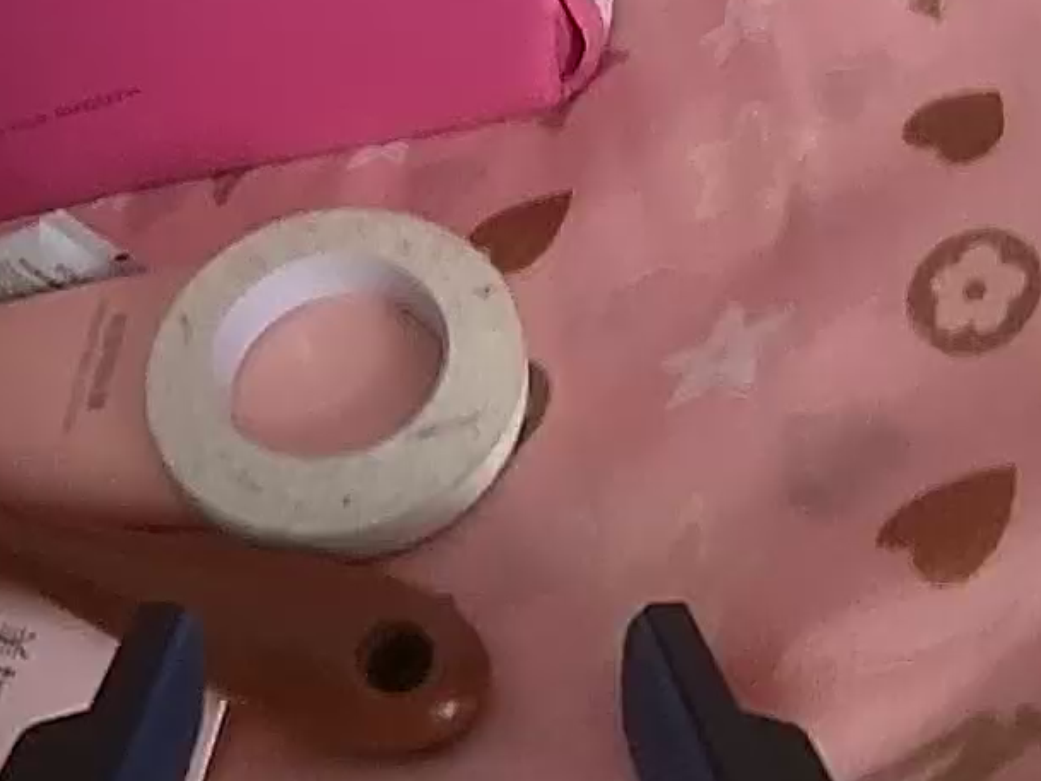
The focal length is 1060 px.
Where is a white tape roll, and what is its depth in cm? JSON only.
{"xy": [378, 499], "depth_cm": 14.6}
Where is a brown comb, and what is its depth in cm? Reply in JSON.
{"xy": [359, 662], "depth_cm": 12.9}
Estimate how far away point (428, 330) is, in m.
0.170
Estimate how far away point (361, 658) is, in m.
0.130
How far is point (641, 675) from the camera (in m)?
0.108
